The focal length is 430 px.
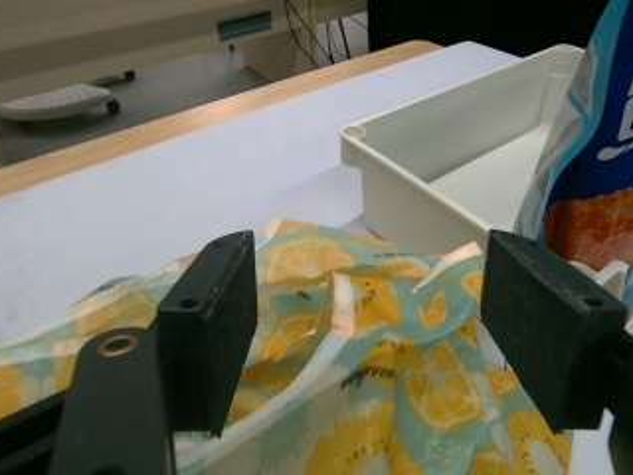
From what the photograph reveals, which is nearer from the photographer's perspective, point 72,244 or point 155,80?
point 72,244

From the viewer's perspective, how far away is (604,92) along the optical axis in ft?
0.573

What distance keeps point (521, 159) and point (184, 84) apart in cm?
194.2

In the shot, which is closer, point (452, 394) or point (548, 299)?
point (548, 299)

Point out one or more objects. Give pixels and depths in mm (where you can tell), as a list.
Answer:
- tray (442,161): 389 mm
- cloth (353,337)

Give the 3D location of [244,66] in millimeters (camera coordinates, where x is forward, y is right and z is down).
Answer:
(2199, -367, -874)

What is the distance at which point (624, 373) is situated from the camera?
0.213 feet

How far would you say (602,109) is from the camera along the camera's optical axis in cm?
17.8

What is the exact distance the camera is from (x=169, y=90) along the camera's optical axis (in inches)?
78.81

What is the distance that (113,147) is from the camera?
492mm

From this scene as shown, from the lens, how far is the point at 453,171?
40.4 centimetres

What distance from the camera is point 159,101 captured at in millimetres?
1911

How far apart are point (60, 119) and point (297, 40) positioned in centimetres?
103.9

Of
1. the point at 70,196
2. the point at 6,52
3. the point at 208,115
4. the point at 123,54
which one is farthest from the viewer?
the point at 123,54

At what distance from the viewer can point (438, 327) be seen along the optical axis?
0.549 ft

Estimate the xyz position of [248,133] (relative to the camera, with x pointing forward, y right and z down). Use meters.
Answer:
(0.472, -0.074, -0.114)

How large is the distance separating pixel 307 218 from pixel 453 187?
0.138 metres

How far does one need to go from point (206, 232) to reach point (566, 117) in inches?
10.39
